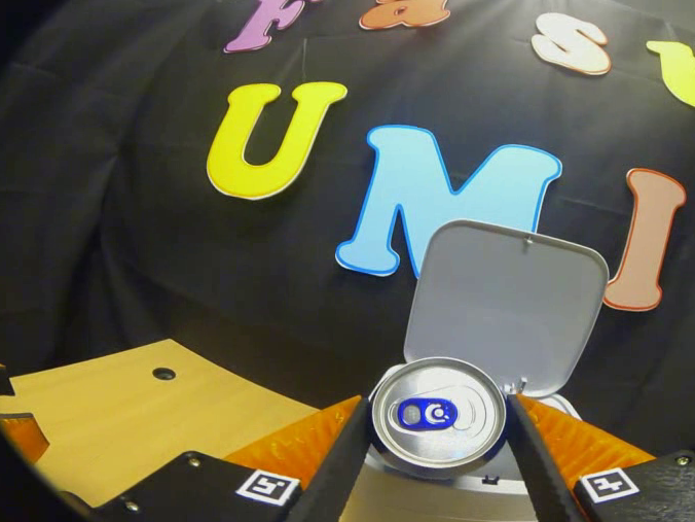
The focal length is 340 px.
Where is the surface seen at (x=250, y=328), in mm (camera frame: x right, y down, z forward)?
(-209, 156, 652)

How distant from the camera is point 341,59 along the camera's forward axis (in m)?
0.574

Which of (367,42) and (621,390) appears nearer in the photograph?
(621,390)

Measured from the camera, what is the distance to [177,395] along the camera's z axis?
54.1cm

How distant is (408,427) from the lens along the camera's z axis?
12.1 centimetres

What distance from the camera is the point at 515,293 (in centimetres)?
28.9

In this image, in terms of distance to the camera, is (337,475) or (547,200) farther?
(547,200)

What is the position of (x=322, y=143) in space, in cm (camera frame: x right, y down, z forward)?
(-5.7, -24.5, 57.7)

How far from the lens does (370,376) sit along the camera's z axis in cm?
57.8

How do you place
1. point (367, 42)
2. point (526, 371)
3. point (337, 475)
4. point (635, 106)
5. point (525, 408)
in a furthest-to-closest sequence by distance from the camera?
point (367, 42)
point (635, 106)
point (526, 371)
point (525, 408)
point (337, 475)

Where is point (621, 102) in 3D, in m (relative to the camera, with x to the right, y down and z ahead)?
(0.493, -0.361, 0.388)

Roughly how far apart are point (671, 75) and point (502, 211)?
1.945ft

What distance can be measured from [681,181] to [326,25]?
871 millimetres

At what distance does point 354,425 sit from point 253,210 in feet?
1.869

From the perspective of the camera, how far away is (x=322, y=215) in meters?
0.581

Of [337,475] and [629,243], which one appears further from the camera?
[629,243]

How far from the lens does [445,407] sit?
0.121 metres

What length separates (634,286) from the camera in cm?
40.8

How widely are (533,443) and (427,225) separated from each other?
0.449 m

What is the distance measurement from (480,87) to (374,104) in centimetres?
20.1

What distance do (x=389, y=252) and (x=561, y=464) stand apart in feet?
1.560

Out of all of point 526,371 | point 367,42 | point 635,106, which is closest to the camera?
point 526,371

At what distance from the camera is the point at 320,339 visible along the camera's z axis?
60.3cm
